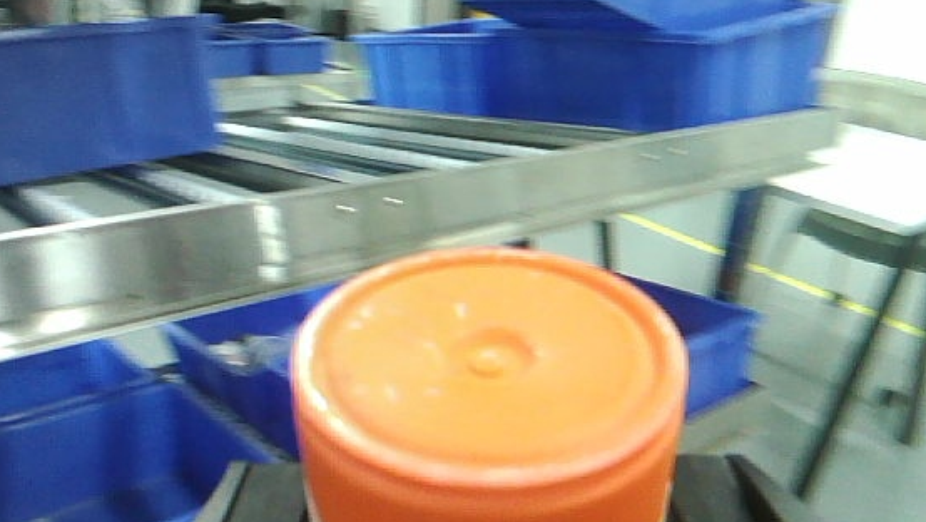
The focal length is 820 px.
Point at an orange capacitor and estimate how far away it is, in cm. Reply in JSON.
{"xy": [490, 486], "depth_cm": 7.7}
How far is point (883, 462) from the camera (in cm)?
204.2
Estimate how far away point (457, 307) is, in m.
0.099
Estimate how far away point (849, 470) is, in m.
2.007
